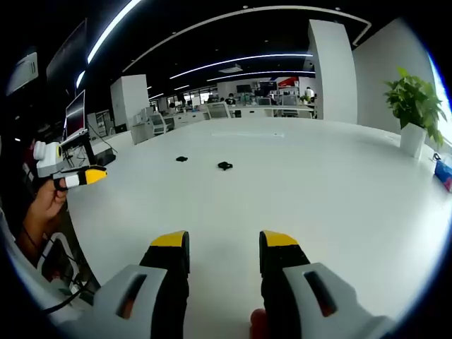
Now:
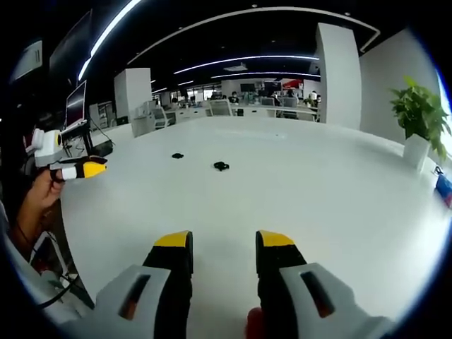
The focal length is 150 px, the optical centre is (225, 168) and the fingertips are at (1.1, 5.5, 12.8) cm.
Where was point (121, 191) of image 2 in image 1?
[125, 197]
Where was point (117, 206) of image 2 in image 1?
[122, 211]
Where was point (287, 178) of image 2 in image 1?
[287, 174]
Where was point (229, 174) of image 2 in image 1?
[232, 174]
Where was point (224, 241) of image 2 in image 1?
[225, 242]
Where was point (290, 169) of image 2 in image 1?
[290, 165]
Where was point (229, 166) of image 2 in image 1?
[232, 166]
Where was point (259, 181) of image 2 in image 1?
[261, 178]
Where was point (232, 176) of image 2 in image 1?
[234, 177]
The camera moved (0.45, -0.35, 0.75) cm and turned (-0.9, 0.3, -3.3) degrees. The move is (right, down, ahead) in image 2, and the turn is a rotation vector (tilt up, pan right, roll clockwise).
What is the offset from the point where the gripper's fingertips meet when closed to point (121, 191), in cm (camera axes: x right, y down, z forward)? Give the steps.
Same point in image 1: (125, 197)
Lens distortion: too large to triangulate
Depth by eye ≈ 22.9 cm
Right of the camera ≈ -19.3 cm
Down from the camera ≈ 4.4 cm
From the fingertips = (right, down, depth) - fingertips = (-19.3, 4.4, 22.9) - (1.1, 5.5, 12.8) = (-20.4, -1.1, 10.1) cm
Between the fingers? no
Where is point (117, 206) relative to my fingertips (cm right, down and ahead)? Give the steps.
Same point in image 1: (122, 211)
Lens distortion: too large to triangulate
Depth by eye ≈ 18.9 cm
Right of the camera ≈ -17.3 cm
Down from the camera ≈ 6.1 cm
From the fingertips = (right, down, depth) - fingertips = (-17.3, 6.1, 18.9) - (1.1, 5.5, 12.8) = (-18.4, 0.6, 6.1) cm
Between the fingers? no
